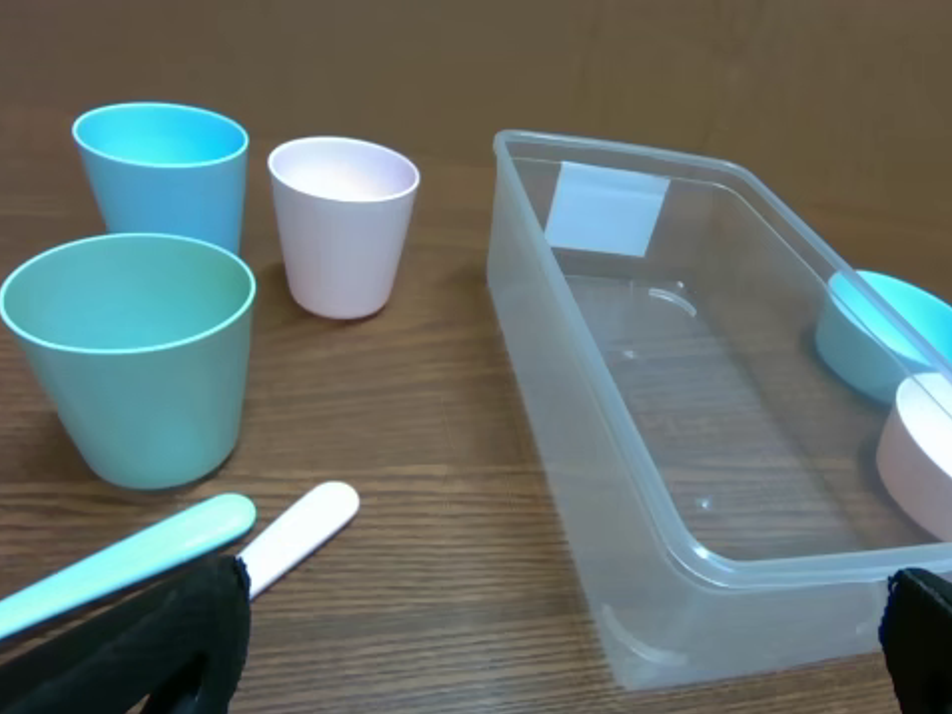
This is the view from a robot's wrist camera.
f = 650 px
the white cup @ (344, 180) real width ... 6.4 centimeters.
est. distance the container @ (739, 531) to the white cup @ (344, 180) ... 29.1 centimeters.
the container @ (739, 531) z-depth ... 32.7 centimeters.
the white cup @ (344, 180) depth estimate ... 37.3 centimeters.
